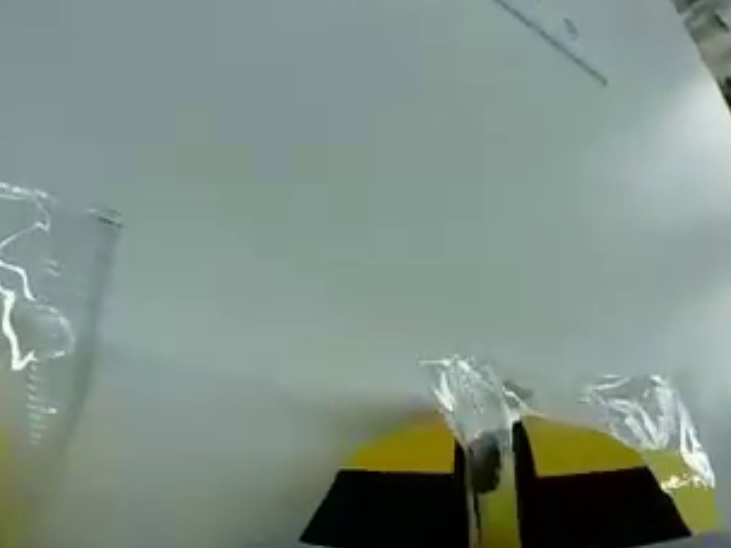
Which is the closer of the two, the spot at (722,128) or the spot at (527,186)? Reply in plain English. Of the two, the spot at (722,128) and the spot at (527,186), the one nearest the camera is the spot at (527,186).
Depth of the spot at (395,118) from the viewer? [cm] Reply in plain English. The distance between the lens and the spot at (395,118) is 17.7 cm.
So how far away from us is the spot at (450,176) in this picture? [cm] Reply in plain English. The camera sees the spot at (450,176) at a depth of 18.2 cm.
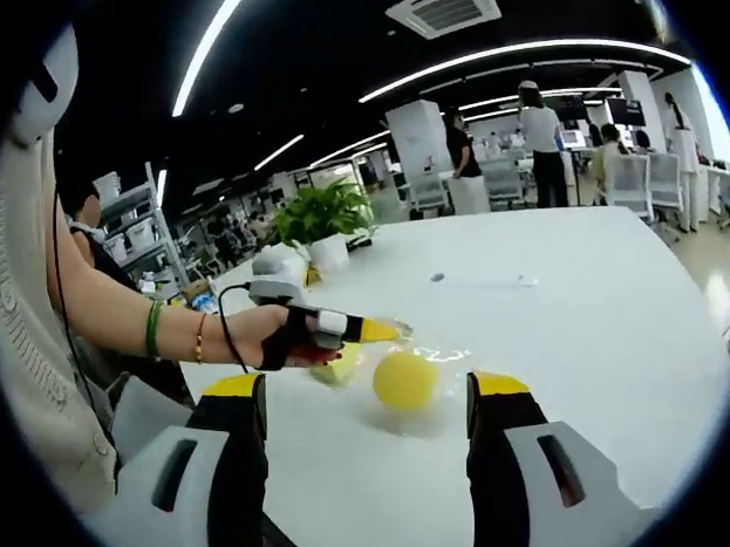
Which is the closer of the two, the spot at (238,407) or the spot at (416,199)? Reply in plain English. Of the two, the spot at (238,407) and the spot at (416,199), the one nearest the camera is the spot at (238,407).
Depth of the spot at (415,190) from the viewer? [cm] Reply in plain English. The distance between the lens and the spot at (415,190) is 377.2 cm.
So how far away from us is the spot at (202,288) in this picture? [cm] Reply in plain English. The camera sees the spot at (202,288) at a depth of 115.1 cm.
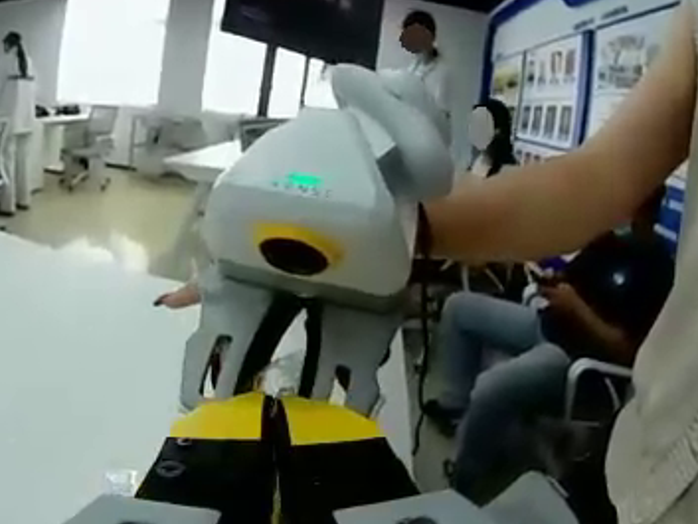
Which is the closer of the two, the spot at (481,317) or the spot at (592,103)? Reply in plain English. Of the two, the spot at (481,317) and the spot at (592,103), the one nearest the camera is the spot at (481,317).
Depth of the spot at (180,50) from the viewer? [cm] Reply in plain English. The distance between the lens and the spot at (180,50) is 426.2 cm.
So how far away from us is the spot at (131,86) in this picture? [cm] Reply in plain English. The camera sees the spot at (131,86) at a depth of 429.0 cm.
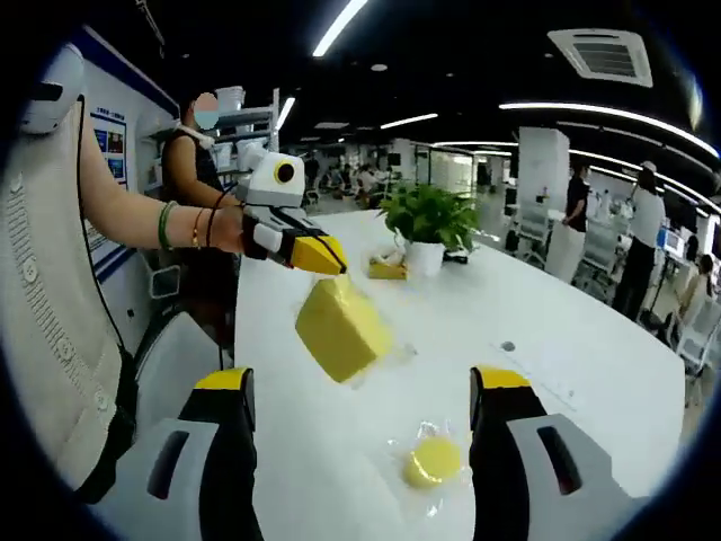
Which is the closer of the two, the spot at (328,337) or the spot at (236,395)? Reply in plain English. Of the two, the spot at (328,337) and the spot at (236,395), the one nearest the camera is the spot at (236,395).
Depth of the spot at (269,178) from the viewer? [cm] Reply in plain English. The distance between the lens and the spot at (269,178) is 24.0 cm.
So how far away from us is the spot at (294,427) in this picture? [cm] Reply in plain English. The camera sees the spot at (294,427) at a depth of 32.1 cm.
